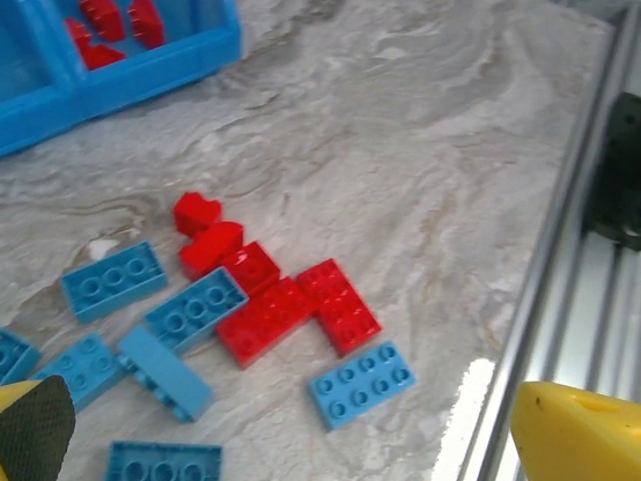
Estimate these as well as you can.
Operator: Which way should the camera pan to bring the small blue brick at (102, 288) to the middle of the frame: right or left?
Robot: left
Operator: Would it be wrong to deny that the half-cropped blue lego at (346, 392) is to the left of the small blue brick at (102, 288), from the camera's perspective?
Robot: no
